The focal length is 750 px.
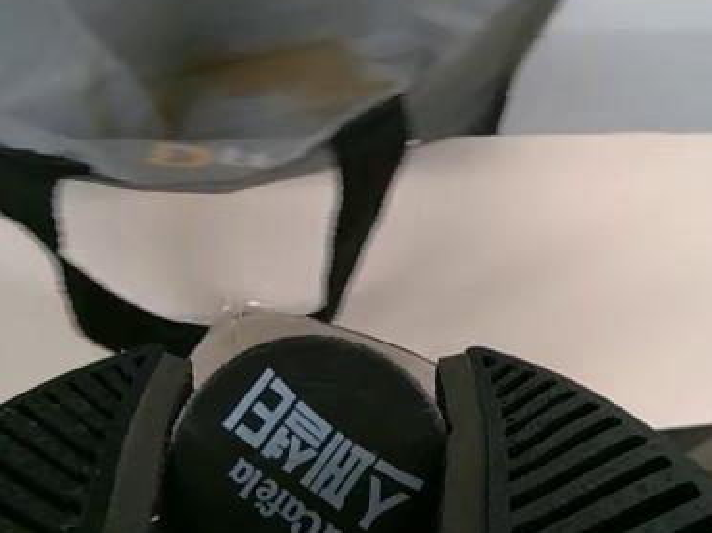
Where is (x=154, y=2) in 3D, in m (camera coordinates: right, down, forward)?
(-0.130, -0.170, 0.492)

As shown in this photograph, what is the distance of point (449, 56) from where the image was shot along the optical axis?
22.7 cm

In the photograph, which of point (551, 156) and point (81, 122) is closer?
point (81, 122)

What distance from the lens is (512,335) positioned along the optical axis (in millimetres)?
405

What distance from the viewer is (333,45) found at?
0.56m

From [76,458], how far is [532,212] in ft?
1.27

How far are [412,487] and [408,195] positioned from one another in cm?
35.7

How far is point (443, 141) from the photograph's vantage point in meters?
0.47

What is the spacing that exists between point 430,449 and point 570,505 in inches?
0.85

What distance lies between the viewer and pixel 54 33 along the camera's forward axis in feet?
1.14

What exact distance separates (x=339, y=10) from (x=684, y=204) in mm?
272

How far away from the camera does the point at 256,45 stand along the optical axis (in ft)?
1.79

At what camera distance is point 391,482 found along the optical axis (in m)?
0.10

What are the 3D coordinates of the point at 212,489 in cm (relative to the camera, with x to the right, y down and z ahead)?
(-1.9, 2.9, 9.7)

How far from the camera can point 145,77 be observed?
19.04 inches

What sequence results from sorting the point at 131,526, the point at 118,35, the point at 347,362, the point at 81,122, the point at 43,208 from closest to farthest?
the point at 131,526 < the point at 347,362 < the point at 43,208 < the point at 81,122 < the point at 118,35

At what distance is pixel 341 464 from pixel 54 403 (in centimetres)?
4.2

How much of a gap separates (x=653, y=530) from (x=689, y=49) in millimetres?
720

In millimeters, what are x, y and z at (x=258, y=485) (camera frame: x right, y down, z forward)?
(-13, 28, 96)

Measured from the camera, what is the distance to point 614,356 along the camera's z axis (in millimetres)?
403

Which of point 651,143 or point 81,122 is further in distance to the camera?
point 651,143

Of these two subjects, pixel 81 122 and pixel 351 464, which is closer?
pixel 351 464

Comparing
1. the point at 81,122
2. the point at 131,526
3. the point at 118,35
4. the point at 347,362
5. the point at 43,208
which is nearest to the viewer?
the point at 131,526
